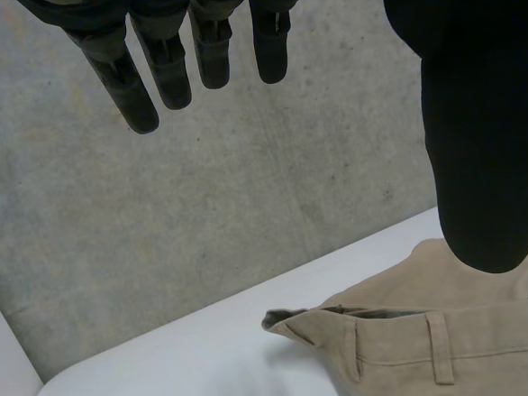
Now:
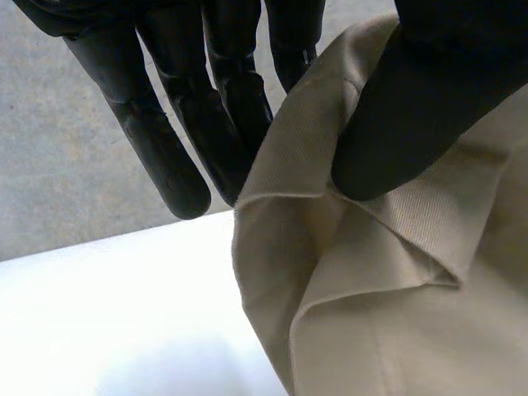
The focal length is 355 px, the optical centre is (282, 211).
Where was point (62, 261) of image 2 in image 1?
[148, 345]
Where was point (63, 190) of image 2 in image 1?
[141, 286]
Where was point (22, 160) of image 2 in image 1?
[109, 269]
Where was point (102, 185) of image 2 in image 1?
[169, 276]
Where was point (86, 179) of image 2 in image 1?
[157, 274]
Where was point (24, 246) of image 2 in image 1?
[118, 336]
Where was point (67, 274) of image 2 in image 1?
[152, 356]
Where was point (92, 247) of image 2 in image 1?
[168, 329]
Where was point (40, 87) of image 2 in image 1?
[114, 213]
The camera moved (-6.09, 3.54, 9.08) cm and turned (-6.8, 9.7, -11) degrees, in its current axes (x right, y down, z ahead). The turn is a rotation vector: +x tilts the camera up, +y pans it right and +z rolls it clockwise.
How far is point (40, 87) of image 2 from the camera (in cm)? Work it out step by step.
Match in image 1: (114, 213)
Lens distortion: small
Corrected for the turn = (114, 213) rotated by (6.8, -9.7, 11) degrees = (38, 127)
Parallax in y = 127 - 87 = 40 px
Pixels from centre = 127 - 211 = -84 px
Depth = (focal length * move down - pixels from centre * move ahead) / parallax = (355 * 3.54 - (-84) * 9.08) / 40 = (1256.7 - (-762.72)) / 40 = 2019.42 / 40 = 50.5 cm
